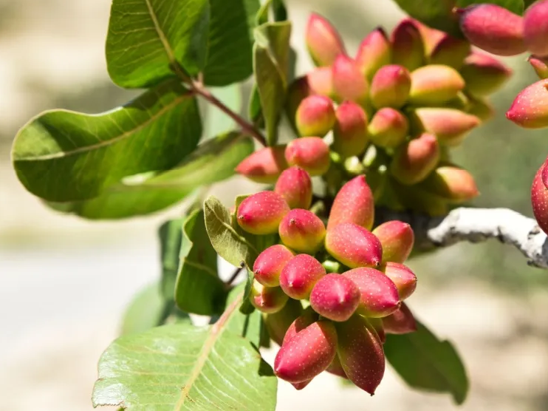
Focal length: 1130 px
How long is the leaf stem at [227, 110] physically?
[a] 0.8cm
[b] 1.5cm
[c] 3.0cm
[c] 3.0cm
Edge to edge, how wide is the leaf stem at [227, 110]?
0.2cm
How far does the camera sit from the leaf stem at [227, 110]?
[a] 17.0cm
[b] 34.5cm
[b] 34.5cm
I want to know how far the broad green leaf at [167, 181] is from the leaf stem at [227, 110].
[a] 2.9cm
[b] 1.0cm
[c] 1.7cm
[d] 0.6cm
[a] 2.9cm
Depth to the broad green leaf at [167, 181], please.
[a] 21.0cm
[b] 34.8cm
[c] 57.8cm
[b] 34.8cm
